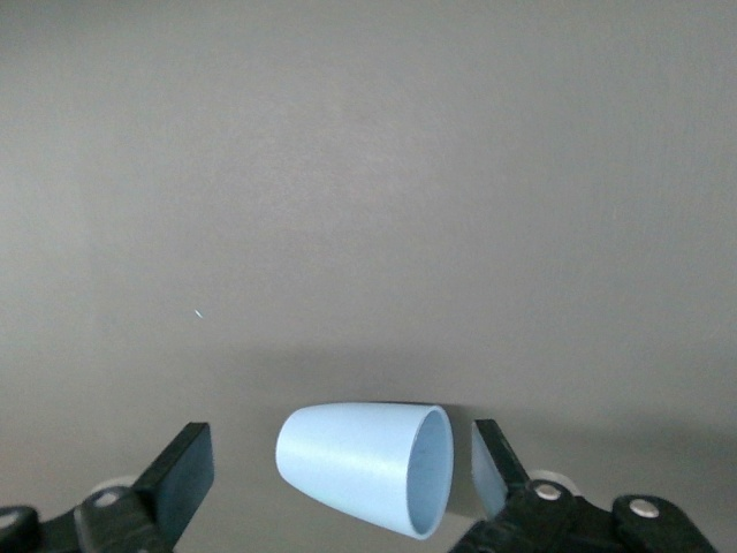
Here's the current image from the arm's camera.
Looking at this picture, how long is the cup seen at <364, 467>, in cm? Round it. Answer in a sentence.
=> The length of the cup seen at <364, 467> is about 12 cm.
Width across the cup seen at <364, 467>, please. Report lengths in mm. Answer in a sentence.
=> A gripper closing on the cup seen at <364, 467> needs an opening of about 70 mm.
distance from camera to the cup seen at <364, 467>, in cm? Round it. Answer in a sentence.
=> From the lens, the cup seen at <364, 467> is about 26 cm away.
